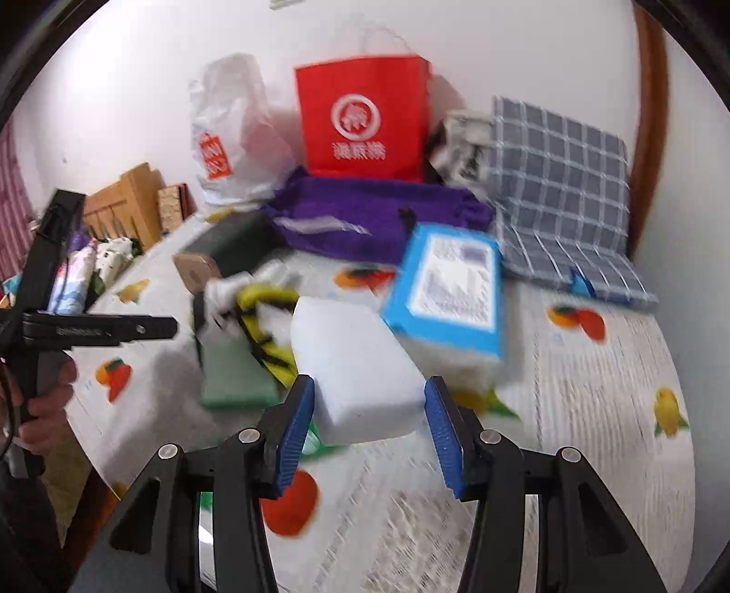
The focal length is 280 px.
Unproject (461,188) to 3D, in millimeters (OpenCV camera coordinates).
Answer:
(165, -188, 444)

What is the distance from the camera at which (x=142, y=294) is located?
0.34m

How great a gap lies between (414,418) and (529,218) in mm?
390

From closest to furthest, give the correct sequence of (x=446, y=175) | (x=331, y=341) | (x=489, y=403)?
(x=331, y=341) → (x=489, y=403) → (x=446, y=175)

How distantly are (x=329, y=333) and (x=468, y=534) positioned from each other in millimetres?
158

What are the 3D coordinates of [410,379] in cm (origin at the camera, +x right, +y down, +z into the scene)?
(2.0, 3.6, 11.8)

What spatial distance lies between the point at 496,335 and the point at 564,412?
0.10 metres

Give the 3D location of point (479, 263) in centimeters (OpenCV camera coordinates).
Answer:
(10.4, -3.1, 24.1)

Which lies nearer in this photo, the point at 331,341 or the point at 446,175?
the point at 331,341

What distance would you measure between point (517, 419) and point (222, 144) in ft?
1.98

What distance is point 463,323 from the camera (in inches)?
7.55

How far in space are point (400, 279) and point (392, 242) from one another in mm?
108

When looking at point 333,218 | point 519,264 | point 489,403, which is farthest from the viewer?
point 333,218

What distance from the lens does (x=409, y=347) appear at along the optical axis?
195 millimetres

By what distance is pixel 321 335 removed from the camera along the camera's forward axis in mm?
140

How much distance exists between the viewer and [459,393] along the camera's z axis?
0.685 feet

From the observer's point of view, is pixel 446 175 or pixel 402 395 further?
pixel 446 175

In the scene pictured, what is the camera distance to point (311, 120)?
0.45 m

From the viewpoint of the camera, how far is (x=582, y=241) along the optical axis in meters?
0.35

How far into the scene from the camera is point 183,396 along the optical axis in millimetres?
215

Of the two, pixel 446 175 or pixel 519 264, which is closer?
pixel 519 264

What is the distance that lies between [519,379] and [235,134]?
0.57m

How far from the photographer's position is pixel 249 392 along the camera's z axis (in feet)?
0.67
